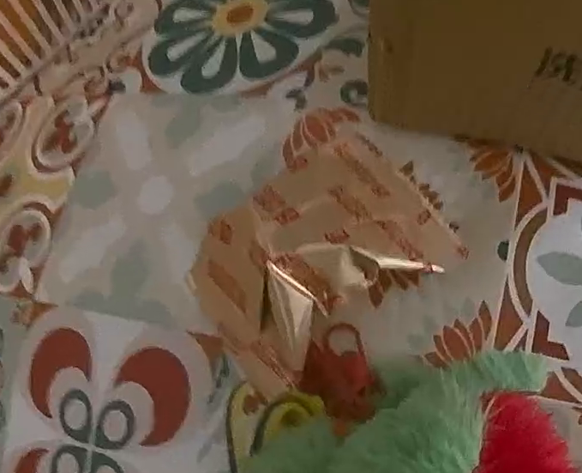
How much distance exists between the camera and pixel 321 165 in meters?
0.17

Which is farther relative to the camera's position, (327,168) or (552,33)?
(327,168)

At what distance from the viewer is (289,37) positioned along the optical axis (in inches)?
9.19

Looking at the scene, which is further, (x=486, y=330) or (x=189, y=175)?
(x=189, y=175)

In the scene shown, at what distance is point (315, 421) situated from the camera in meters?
0.14

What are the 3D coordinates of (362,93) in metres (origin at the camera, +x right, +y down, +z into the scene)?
(0.026, -0.060, 0.214)

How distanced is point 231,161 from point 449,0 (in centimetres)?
10.8

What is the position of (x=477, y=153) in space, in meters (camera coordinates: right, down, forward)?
(0.069, -0.034, 0.195)

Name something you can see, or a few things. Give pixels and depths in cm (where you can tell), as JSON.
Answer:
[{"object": "tile-patterned cloth", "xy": [106, 401], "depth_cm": 18.6}, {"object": "white basket", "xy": [21, 15]}]

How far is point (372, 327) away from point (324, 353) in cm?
1.9

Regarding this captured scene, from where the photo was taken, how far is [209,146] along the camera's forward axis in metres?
0.22

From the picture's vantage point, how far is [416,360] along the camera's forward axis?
0.17 m

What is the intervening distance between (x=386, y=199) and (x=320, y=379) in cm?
6.3

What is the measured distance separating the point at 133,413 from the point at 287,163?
0.358 ft

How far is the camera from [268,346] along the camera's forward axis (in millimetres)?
161

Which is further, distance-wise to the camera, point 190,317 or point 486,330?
point 190,317

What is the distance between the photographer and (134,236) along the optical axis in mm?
208

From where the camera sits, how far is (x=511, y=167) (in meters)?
0.19
